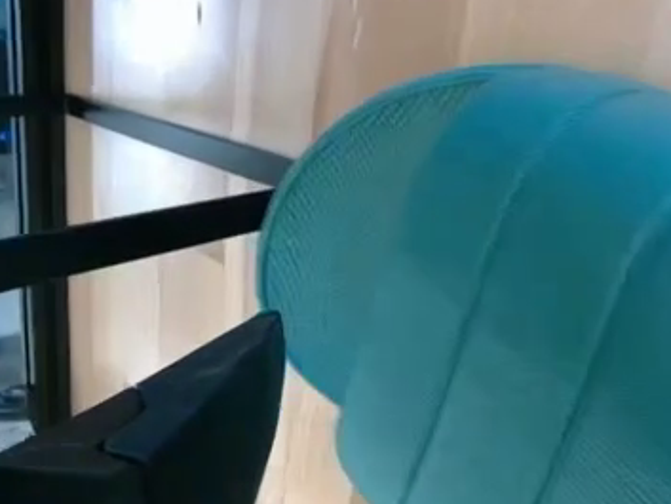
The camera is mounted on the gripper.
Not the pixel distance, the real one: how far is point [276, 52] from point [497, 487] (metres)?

about 0.158 meters

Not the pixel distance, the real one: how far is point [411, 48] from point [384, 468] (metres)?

about 0.111 meters

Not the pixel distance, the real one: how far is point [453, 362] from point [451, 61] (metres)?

about 0.090 meters

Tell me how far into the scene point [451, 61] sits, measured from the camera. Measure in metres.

about 0.160 meters

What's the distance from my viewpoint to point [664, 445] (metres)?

about 0.075 meters

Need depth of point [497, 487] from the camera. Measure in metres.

about 0.097 meters

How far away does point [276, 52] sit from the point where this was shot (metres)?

about 0.207 meters

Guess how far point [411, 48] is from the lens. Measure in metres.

about 0.168 meters

